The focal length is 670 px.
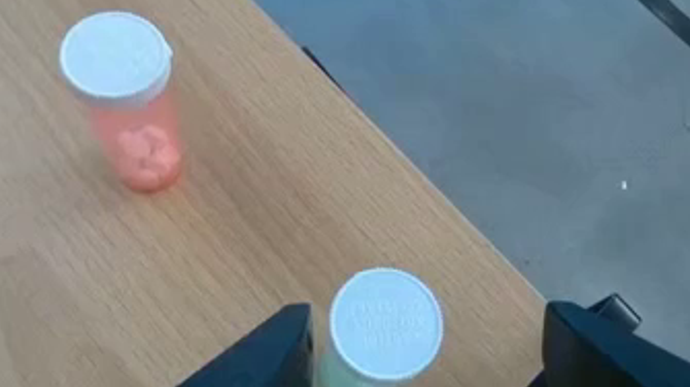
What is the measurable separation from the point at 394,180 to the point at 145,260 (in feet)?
0.29

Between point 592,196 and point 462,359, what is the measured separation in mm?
1294

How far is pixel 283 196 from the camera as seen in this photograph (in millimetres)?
229

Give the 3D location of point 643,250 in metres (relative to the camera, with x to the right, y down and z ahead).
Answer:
(0.628, 0.119, 1.369)

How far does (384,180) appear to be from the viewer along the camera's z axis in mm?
236

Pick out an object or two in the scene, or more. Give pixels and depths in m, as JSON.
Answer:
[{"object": "green bottle", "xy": [382, 338], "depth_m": 0.149}]

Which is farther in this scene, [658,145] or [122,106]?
[658,145]

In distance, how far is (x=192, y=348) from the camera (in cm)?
20.5

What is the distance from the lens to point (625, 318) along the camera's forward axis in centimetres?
18.9

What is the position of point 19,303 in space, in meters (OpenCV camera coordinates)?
(-0.098, 0.034, 0.205)

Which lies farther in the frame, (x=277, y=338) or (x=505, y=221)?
(x=505, y=221)

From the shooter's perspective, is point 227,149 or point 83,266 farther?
point 227,149

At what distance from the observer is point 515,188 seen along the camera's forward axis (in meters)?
1.39

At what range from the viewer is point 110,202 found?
0.22m

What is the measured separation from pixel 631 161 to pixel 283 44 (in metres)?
1.37

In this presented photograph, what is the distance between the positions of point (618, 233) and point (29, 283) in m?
1.35

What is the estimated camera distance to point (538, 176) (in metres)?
1.41

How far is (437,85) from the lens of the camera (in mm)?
1479
